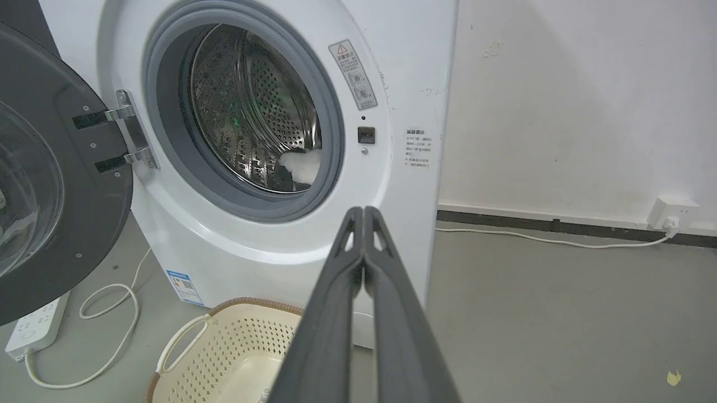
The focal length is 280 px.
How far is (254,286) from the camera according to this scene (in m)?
0.568

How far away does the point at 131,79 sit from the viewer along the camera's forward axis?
42.3 centimetres

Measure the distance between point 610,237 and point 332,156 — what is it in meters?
0.952

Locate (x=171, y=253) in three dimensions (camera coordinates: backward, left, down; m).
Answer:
(-0.601, 0.412, 0.120)

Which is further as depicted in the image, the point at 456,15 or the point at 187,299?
the point at 187,299

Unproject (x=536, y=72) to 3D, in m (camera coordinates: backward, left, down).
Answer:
(-0.694, -0.467, -0.329)

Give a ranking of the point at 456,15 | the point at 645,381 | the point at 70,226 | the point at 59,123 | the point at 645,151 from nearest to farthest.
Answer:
the point at 456,15
the point at 59,123
the point at 70,226
the point at 645,381
the point at 645,151

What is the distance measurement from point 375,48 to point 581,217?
88.9cm

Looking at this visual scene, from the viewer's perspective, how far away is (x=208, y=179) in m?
0.512

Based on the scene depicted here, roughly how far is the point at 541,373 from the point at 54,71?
3.188 ft

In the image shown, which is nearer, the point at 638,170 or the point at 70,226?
the point at 70,226

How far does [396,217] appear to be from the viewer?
0.383 meters

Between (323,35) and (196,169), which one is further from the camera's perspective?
(196,169)

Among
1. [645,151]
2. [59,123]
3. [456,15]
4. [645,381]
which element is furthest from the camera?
[645,151]

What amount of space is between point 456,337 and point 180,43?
757 millimetres

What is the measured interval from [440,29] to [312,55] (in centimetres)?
15.3

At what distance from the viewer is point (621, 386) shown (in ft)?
1.622

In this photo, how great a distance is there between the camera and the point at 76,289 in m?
0.798

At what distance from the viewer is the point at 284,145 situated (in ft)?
2.552

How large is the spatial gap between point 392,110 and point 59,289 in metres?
0.610

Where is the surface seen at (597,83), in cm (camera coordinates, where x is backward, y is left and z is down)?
(-66.6, -60.9, -29.2)

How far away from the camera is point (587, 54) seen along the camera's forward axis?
645mm

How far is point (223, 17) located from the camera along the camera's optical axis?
0.332 m
